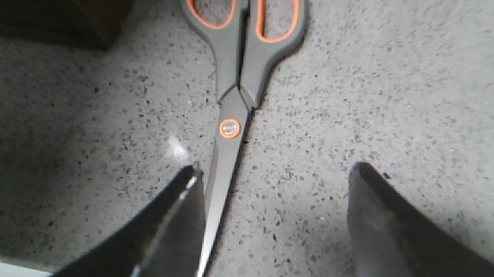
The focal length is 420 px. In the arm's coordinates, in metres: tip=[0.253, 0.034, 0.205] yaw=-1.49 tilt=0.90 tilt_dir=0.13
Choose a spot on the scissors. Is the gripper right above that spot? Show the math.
Scissors: at (245, 45)
Where the gripper would land: (293, 248)
Error right in the image ≈ -0.023 m
Error up in the image ≈ 0.110 m
Image right, in the arm's axes = (cos(yaw), sin(yaw)) = (cos(-1.49), sin(-1.49)) = (0.081, -0.997)
Image up, in the arm's axes = (-sin(yaw), cos(yaw)) = (0.997, 0.081)
Move = error right × image right + error up × image up = -0.023 × (0.081, -0.997) + 0.110 × (0.997, 0.081) = (0.108, 0.032) m
New position = tip + move = (0.253, 0.034) + (0.108, 0.032) = (0.361, 0.066) m
Length of the move = √(0.108² + 0.032²) = 0.113 m
Lined up (within 0.02 m)? 0.113 ≥ 0.02, so no
